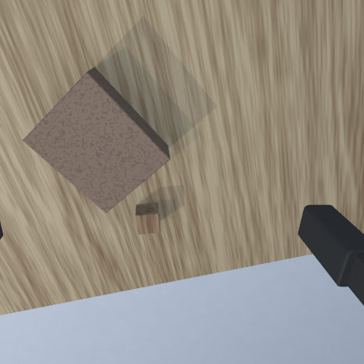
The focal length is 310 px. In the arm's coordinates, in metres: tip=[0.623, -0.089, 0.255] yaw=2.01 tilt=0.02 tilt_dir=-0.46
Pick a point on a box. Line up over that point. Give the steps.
Box: at (99, 142)
Where the gripper would land: (150, 106)
Gap right in the picture ≈ -0.044 m
Gap up in the picture ≈ -0.023 m
Picture right, in the arm's axes = (cos(yaw), sin(yaw)) = (cos(2.01), sin(2.01)) = (-0.425, 0.905)
Picture up, in the arm's axes = (-sin(yaw), cos(yaw)) = (-0.905, -0.425)
Move = gap right * picture right + gap up * picture up = -0.044 * (-0.425, 0.905) + (-0.023) * (-0.905, -0.425) = (0.040, -0.030) m
Target = tip + move = (0.623, -0.089) + (0.040, -0.030) = (0.663, -0.119) m
Length of the move = sqrt(0.040^2 + (-0.030)^2) = 0.050 m
Already lined up (within 0.02 m)? 0.050 >= 0.02, so no
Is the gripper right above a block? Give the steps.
Block: at (148, 218)
Where the gripper would land: (150, 106)
Gap right in the picture ≈ -0.001 m
Gap up in the picture ≈ -0.108 m
Picture right, in the arm's axes = (cos(yaw), sin(yaw)) = (cos(2.01), sin(2.01)) = (-0.425, 0.905)
Picture up, in the arm's axes = (-sin(yaw), cos(yaw)) = (-0.905, -0.425)
Move = gap right * picture right + gap up * picture up = -0.001 * (-0.425, 0.905) + (-0.108) * (-0.905, -0.425) = (0.098, 0.045) m
Target = tip + move = (0.623, -0.089) + (0.098, 0.045) = (0.721, -0.044) m
Length of the move = sqrt(0.098^2 + 0.045^2) = 0.108 m
Lined up (within 0.02 m)? 0.108 >= 0.02, so no
